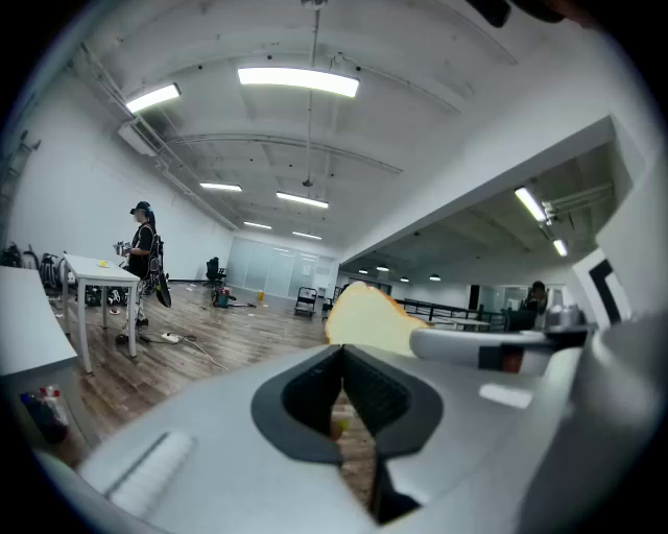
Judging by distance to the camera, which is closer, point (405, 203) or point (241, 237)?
point (405, 203)

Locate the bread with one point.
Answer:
[365, 318]

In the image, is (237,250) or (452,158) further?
(237,250)

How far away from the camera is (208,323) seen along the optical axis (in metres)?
2.011

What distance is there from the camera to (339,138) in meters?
2.110

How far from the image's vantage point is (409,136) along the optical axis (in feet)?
6.009

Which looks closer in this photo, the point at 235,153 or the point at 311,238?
the point at 235,153

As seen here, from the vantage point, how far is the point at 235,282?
5.027 meters

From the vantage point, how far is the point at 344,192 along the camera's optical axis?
150.88 inches

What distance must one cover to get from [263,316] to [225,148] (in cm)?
370.2

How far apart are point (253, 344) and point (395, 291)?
4518 mm

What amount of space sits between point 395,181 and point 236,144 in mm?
3283

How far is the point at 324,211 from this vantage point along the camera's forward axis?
5034 mm

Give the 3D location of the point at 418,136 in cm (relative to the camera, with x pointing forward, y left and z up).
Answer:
(179.0, -119.1, 193.2)

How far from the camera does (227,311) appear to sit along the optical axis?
281.6 centimetres

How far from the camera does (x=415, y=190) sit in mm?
2165

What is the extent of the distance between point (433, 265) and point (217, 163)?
703.6 centimetres

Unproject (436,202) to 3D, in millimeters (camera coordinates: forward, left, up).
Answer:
(1747, -1270, 814)
